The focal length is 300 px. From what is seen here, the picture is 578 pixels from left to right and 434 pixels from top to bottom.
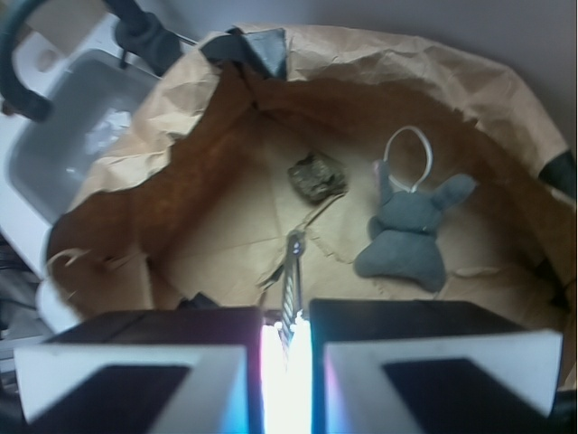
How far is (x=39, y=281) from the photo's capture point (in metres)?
0.280

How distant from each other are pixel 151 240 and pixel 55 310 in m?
0.115

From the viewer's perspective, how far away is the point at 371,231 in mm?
196

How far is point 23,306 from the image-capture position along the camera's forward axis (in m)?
0.255

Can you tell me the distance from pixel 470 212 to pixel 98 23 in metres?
0.462

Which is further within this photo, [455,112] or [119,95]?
[119,95]

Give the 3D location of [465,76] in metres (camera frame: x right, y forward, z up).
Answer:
(0.087, 0.128, 0.066)

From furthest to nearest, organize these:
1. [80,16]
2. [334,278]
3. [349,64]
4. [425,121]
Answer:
1. [80,16]
2. [334,278]
3. [425,121]
4. [349,64]

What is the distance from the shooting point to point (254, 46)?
5.21 inches

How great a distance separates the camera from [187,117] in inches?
5.39

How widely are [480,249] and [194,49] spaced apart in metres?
0.208

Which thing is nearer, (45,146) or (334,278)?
(334,278)

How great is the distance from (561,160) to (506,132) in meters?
0.027

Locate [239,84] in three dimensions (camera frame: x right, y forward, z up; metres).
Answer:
(-0.023, 0.190, 0.088)

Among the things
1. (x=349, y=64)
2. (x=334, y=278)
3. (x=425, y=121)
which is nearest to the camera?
(x=349, y=64)

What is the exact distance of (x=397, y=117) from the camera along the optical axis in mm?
186

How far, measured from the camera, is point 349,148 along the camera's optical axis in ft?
0.736

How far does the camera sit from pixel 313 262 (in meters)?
0.217

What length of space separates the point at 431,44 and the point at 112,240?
0.608 ft

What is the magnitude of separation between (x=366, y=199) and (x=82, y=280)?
0.598ft

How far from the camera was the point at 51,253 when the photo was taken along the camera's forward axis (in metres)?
0.103

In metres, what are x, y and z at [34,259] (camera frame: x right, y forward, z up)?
(-0.249, 0.292, -0.039)

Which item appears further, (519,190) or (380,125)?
(380,125)
